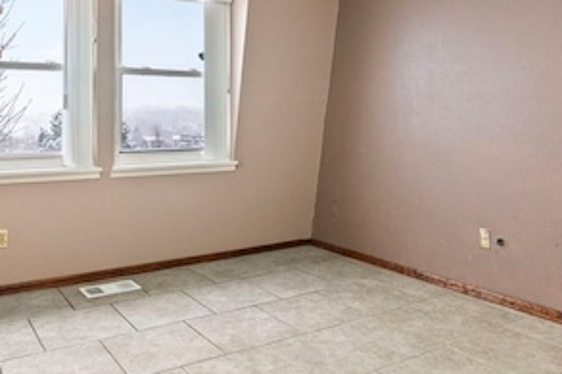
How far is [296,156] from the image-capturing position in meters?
4.56

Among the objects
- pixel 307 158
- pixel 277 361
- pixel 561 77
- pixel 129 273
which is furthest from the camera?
pixel 307 158

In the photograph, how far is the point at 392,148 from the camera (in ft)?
13.4

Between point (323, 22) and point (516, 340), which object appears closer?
point (516, 340)

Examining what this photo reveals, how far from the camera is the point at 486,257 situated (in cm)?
358

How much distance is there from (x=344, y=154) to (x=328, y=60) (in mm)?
830

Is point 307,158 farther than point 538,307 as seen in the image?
Yes

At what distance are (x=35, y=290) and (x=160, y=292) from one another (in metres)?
0.80

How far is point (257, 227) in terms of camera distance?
14.6 ft

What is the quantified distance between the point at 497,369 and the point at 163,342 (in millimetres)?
1568

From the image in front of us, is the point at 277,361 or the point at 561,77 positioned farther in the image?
the point at 561,77

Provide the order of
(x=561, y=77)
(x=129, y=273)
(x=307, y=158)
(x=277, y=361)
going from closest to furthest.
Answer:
(x=277, y=361) < (x=561, y=77) < (x=129, y=273) < (x=307, y=158)

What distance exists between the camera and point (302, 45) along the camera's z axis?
14.2 ft

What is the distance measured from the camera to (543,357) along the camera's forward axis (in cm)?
280

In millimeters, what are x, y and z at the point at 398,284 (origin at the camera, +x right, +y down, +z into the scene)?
(771, 638, 3823)

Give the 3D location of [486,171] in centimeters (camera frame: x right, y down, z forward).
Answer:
(129, -12, 355)

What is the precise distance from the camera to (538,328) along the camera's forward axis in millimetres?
3160

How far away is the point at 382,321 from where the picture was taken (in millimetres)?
3161

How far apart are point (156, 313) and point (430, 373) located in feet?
4.84

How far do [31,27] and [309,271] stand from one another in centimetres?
261

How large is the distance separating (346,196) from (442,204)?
883 mm

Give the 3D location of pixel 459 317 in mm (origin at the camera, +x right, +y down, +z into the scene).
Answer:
(995, 718, 3275)

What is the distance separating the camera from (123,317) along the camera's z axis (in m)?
3.01
